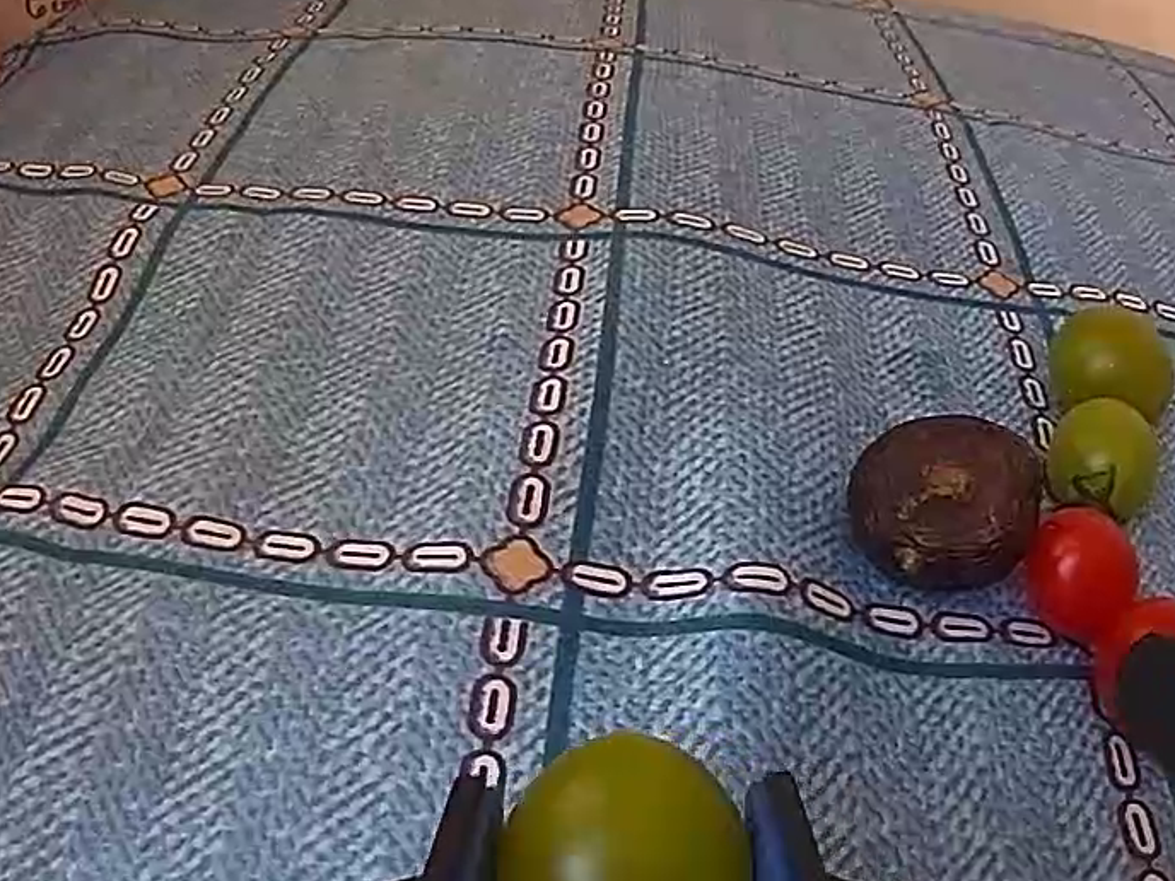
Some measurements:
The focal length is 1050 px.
If this photo were cropped to just its left half, would most of the blue checked cloth at x=373, y=369 survive the crop?
1. yes
2. no
1

If the goal is to get the blue checked cloth at x=373, y=369 farther from the photo's vertical midline, should I tap its right or left side?
1. left
2. right
2

